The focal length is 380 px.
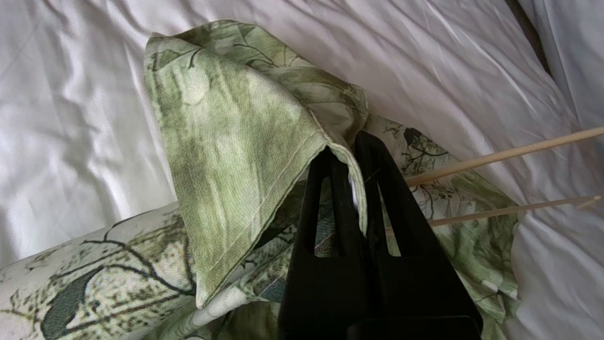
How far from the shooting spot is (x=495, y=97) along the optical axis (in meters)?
0.49

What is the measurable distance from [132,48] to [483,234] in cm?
36.8

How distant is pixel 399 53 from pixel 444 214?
0.21m

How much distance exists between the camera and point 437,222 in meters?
0.34

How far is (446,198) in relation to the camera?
0.35 meters

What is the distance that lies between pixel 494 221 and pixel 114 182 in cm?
34.6

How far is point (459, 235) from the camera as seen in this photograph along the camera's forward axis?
0.35 m

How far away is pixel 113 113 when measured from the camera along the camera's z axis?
30.3 centimetres

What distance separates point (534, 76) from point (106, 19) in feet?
1.87

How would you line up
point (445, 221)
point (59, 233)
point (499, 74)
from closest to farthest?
1. point (59, 233)
2. point (445, 221)
3. point (499, 74)

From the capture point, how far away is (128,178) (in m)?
0.29

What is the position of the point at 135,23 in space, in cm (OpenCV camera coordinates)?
(-15.3, -13.5, 34.5)

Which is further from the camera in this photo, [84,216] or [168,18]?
[168,18]

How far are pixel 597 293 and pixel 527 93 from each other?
0.27 meters

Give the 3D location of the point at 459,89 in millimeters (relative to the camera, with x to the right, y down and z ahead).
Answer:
(200, -103, 471)

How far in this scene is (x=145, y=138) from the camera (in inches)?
12.09

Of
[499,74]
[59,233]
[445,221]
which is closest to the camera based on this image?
[59,233]

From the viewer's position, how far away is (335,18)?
0.43m

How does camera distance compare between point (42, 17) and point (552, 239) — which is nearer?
point (42, 17)

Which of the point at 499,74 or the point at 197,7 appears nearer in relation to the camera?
the point at 197,7

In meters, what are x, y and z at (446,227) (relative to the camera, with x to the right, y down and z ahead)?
(0.134, 0.054, 0.348)

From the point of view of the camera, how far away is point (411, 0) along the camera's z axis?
0.50 metres
